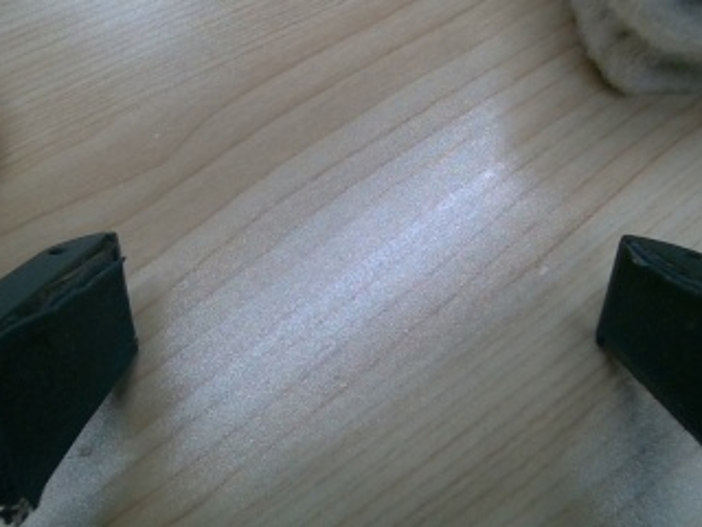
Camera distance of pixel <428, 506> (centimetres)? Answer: About 8.7 centimetres from the camera.
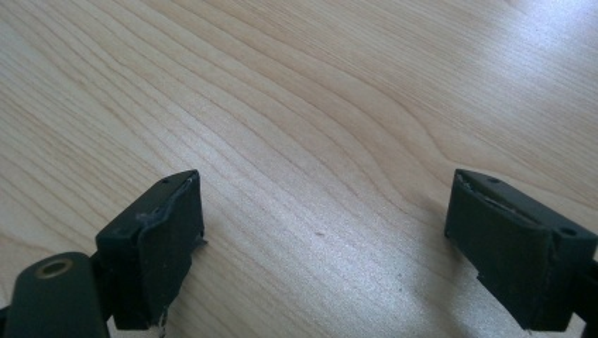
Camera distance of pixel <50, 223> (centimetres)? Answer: About 10.4 centimetres from the camera.
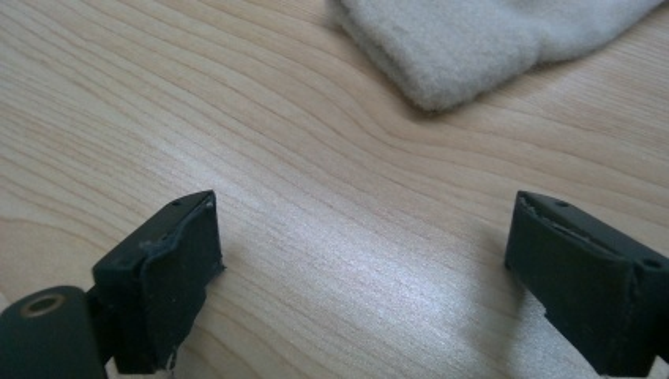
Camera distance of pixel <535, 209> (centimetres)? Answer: About 7.8 centimetres from the camera.
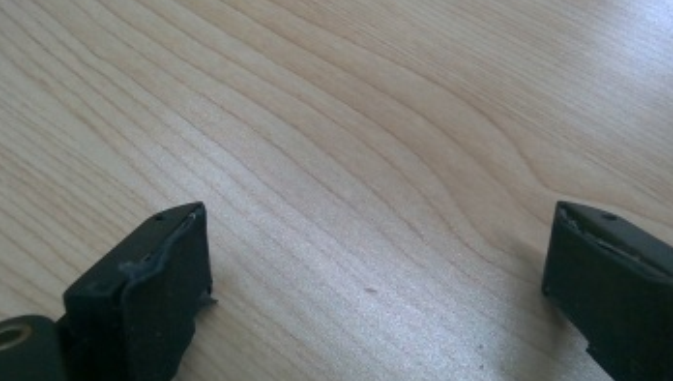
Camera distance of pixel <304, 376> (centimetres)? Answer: About 9.3 centimetres from the camera.
